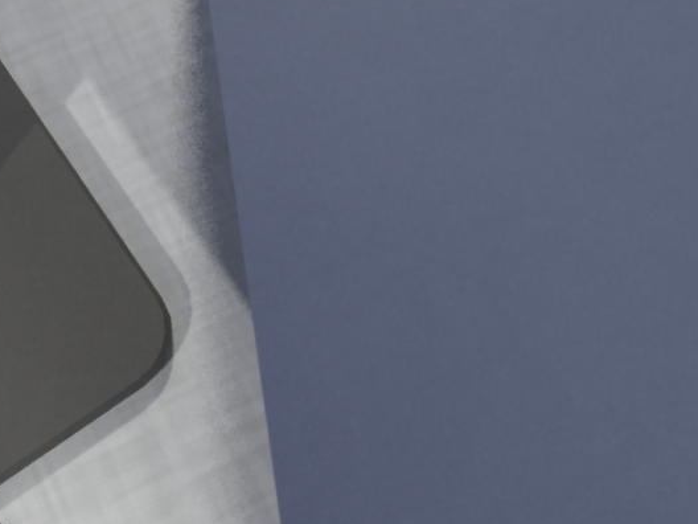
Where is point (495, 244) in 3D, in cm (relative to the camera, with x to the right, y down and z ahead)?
(2.7, -0.3, 21.0)

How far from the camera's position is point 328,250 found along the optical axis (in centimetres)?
20.9

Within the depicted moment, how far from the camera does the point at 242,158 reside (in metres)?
0.21

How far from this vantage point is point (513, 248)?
21.0cm

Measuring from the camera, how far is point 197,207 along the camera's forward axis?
473mm

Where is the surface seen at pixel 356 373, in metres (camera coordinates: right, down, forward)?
(0.001, 0.020, 0.204)

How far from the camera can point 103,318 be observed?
0.45m

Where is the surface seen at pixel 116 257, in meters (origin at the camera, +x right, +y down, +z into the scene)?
(-0.094, -0.002, 0.456)

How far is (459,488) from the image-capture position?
19.9 cm

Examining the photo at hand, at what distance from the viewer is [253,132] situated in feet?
0.70

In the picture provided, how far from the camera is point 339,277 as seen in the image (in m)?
0.21

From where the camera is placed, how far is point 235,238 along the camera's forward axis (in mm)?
470
